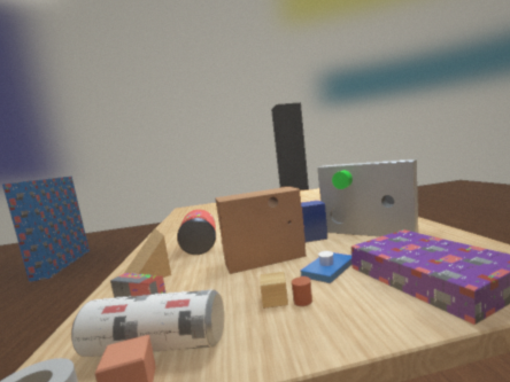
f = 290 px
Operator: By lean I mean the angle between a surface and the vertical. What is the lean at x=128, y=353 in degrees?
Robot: 90
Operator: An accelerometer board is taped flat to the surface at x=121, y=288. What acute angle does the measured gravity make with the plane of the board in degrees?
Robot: 0
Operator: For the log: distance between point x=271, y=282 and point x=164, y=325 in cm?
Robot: 12
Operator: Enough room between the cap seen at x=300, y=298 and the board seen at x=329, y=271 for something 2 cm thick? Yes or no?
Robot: yes
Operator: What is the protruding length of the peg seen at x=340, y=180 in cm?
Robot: 2
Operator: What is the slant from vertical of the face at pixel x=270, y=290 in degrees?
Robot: 1
